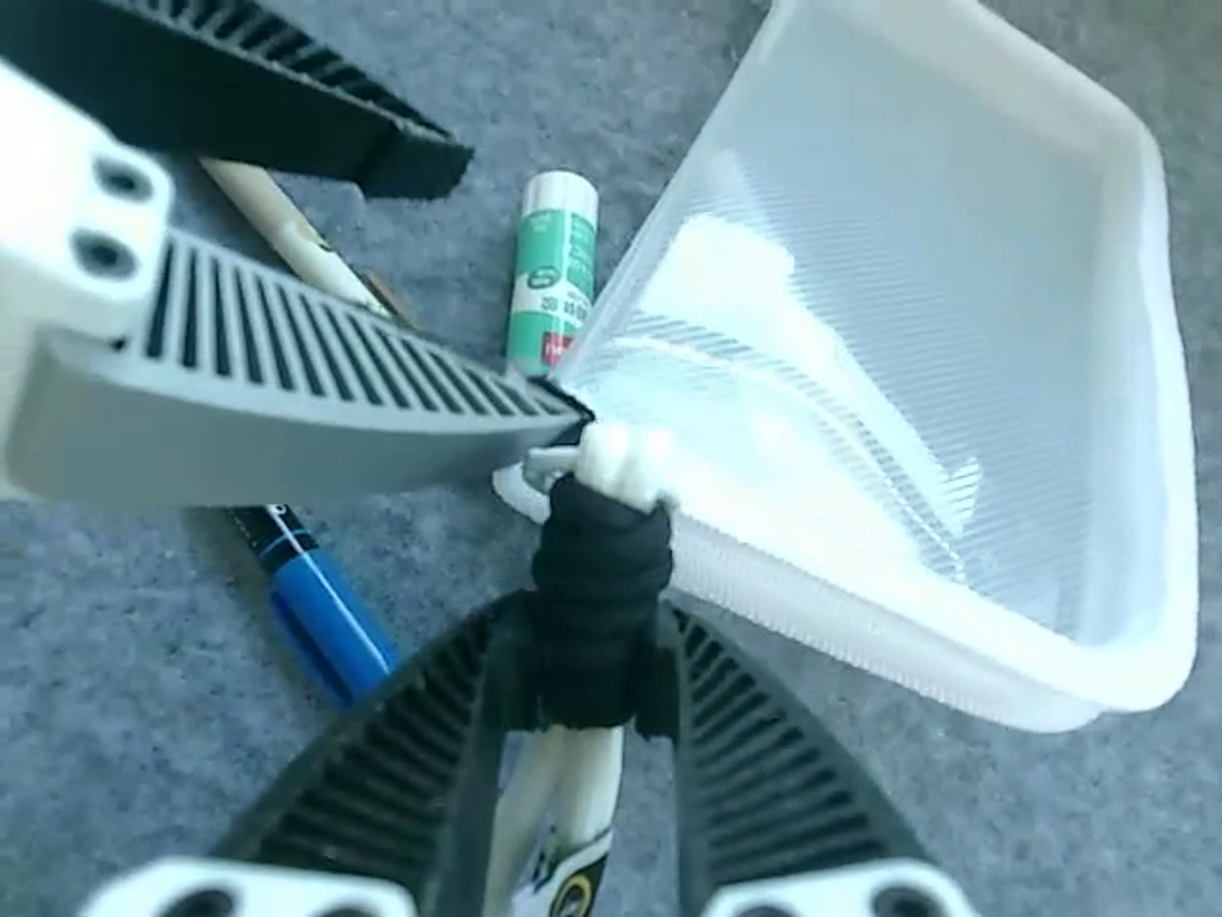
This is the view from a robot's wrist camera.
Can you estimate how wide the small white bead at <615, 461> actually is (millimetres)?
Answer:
12 millimetres
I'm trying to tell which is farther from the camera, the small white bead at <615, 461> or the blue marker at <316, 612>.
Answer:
the blue marker
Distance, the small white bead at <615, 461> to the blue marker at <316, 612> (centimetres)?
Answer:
9.1 centimetres
